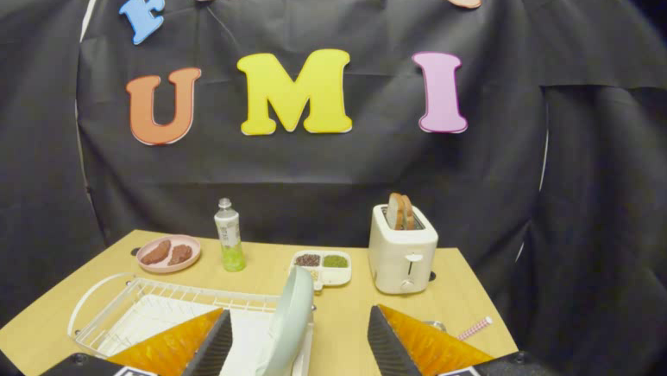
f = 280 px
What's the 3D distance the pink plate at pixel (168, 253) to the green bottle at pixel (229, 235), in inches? Around 9.1 inches, point to point.
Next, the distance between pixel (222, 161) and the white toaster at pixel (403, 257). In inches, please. 25.3 inches
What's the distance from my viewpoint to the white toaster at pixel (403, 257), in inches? It's about 22.0 inches away.
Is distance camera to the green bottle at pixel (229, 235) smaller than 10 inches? No
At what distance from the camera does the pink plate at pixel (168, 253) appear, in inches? It's 26.7 inches away.
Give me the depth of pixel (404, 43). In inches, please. 29.6 inches.
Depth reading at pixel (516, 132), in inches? About 31.9 inches.
